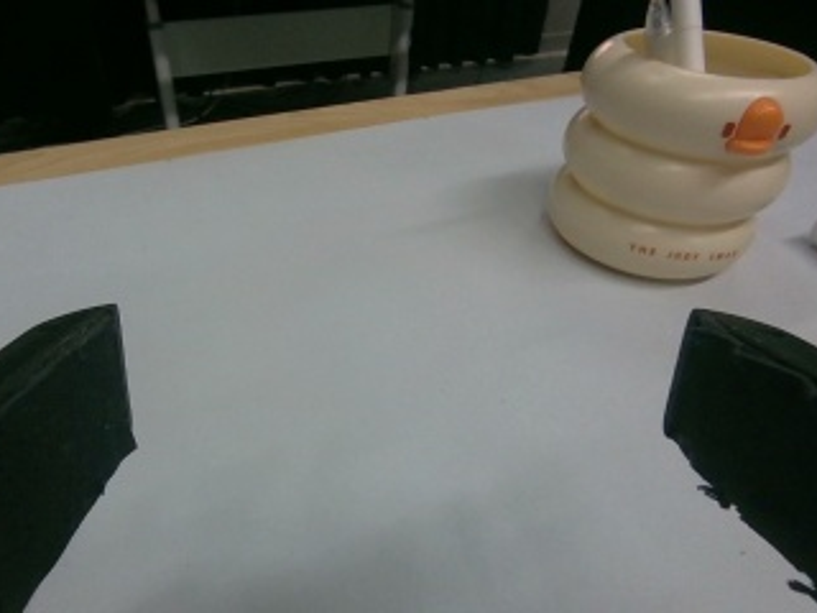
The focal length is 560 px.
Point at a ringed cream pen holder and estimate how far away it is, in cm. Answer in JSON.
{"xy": [680, 136], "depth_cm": 23.1}
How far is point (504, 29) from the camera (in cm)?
243.8
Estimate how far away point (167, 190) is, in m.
0.341
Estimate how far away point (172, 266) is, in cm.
28.2
